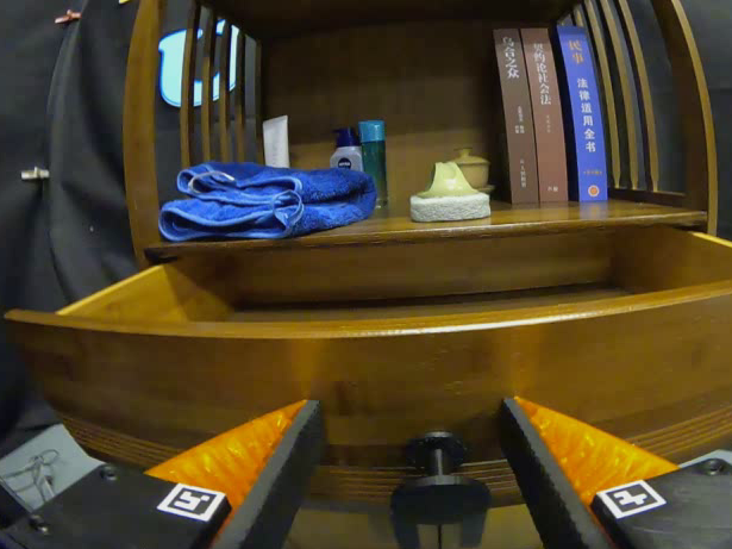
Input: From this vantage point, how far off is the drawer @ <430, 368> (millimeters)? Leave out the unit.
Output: 149
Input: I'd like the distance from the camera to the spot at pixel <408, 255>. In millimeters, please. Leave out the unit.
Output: 421
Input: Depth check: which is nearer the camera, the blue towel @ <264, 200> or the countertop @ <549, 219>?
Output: countertop
